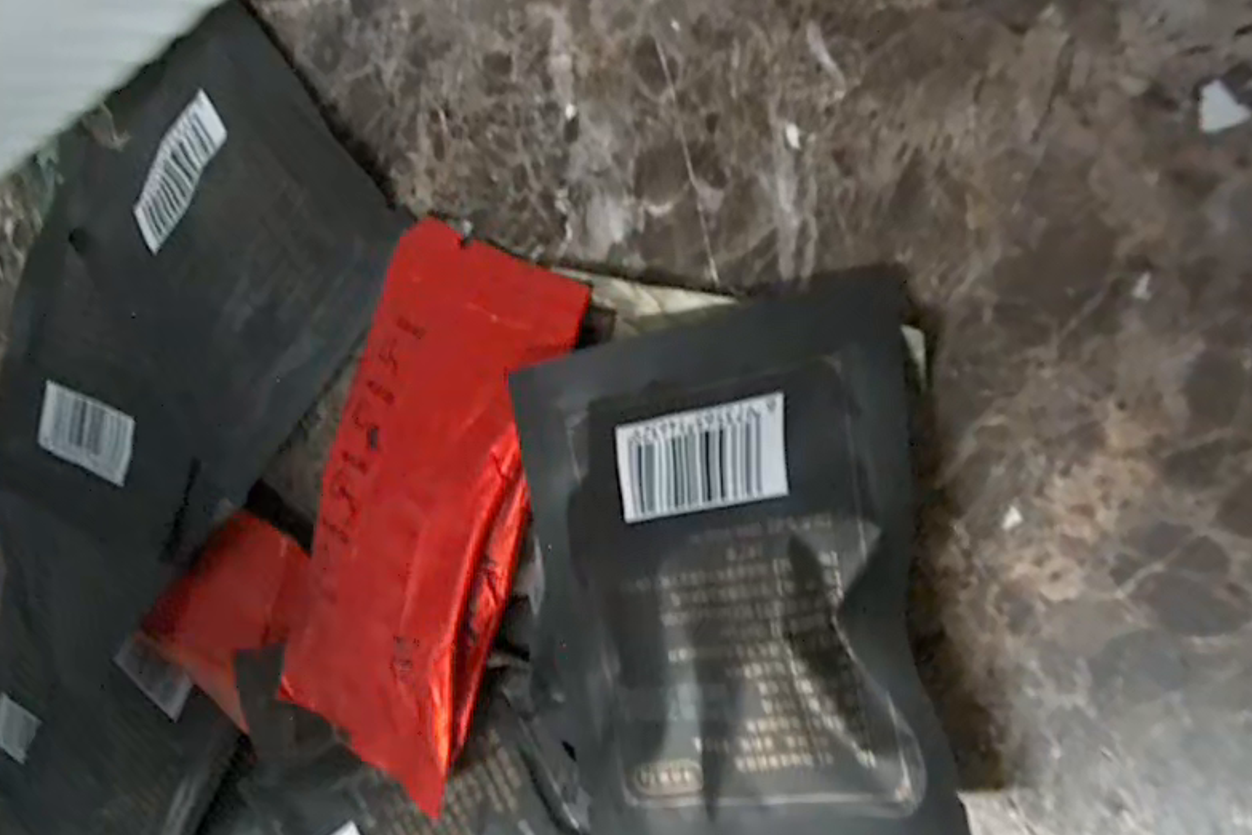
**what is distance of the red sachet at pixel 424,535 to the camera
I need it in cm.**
Approx. 21.6 centimeters

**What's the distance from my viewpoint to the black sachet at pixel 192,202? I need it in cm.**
Approx. 25.5 centimeters

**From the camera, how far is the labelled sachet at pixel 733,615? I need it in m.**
Approx. 0.186 meters

